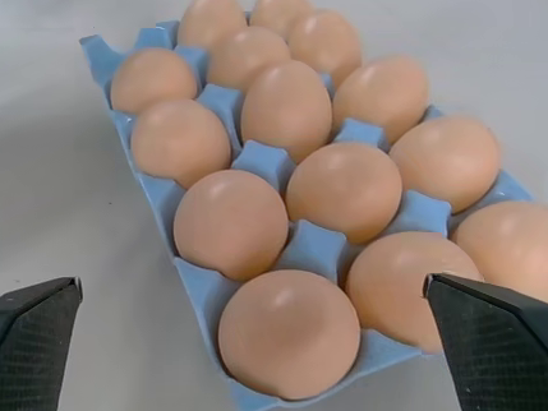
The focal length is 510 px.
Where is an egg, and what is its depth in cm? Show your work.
Location: (290, 326)
Edge pixels: (222, 316), (357, 351)
Size in the image = sqrt((357 - 222)^2 + (351 - 316)^2) = 139 px
Real size ≈ 4.3 cm
Depth = focal length * real size / size in the image = 510 * 4.3 / 139 = 15.8 cm
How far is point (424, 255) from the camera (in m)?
0.167
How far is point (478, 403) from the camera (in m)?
0.083
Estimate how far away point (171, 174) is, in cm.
20.7
